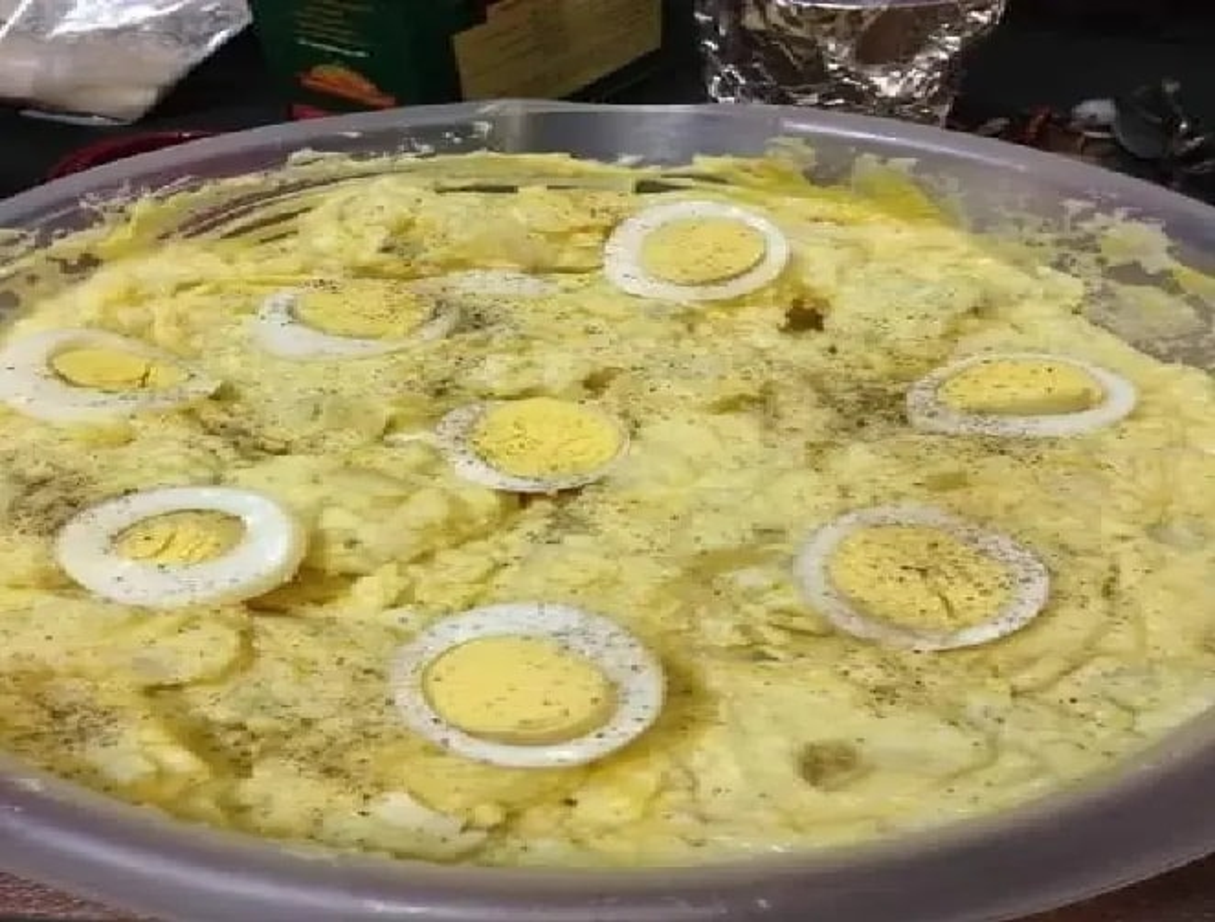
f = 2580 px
How big is the depth gap between point (x=1208, y=248) and the yellow egg yolk near (x=518, y=691) in mm? Leave out the unit.
133
How big is the depth gap between point (x=156, y=458) and the hard-boiled egg slice near (x=527, y=685) in mm? Leave out the unit.
82
What distance separates the egg white ring near (x=557, y=629) from the camera in mm? Leave out the unit.
410
Distance of the egg white ring near (x=557, y=629) relative to the hard-boiled egg slice near (x=527, y=685) in mm? Leave out the unit.
20
For this image, determine the depth of point (x=808, y=748). Use mm. Leave out the unit.
393
